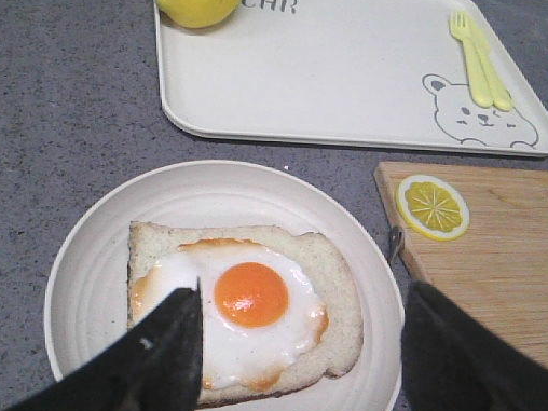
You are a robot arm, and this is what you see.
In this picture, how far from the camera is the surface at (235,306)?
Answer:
Close to 290mm.
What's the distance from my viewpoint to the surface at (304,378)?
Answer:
Its depth is about 288mm.
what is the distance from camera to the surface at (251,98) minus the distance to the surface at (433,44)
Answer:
My estimate is -124mm.
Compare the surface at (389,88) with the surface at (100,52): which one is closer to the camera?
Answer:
I'd say the surface at (100,52).
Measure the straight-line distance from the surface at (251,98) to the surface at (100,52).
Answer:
Roughly 121mm.
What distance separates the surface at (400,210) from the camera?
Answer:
That's 375mm.
